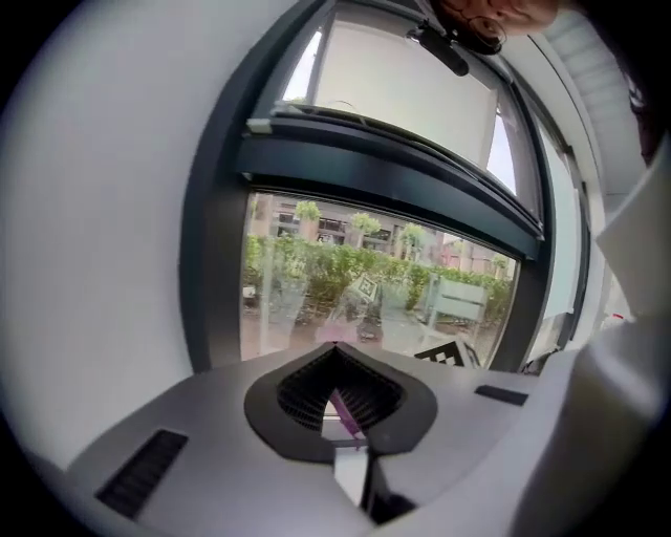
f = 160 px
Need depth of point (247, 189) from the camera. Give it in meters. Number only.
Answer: 0.251
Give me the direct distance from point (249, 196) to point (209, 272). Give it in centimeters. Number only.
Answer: 16.0
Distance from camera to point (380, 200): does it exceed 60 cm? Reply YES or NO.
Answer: NO.
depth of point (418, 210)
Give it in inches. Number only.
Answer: 10.3
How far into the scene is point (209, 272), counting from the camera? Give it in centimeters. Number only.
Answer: 18.9
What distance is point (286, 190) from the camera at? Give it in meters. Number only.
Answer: 0.268
